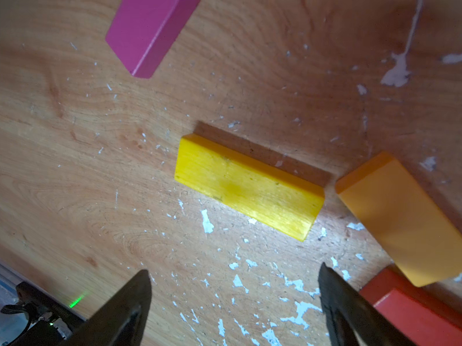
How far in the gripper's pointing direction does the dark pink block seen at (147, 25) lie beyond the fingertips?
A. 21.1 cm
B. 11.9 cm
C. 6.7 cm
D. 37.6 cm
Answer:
C
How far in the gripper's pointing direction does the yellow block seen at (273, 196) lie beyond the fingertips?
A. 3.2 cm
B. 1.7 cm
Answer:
A
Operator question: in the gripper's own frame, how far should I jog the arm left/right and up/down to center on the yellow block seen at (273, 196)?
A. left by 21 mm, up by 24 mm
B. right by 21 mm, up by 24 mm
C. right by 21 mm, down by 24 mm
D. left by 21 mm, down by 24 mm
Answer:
B
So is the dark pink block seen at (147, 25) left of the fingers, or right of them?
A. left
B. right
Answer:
A
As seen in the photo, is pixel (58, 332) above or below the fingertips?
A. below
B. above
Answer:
A
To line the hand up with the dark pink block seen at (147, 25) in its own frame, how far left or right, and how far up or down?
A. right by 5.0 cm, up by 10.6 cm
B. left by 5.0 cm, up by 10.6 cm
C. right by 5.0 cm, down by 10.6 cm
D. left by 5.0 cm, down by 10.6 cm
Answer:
B
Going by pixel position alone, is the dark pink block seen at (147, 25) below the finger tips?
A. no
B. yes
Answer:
A
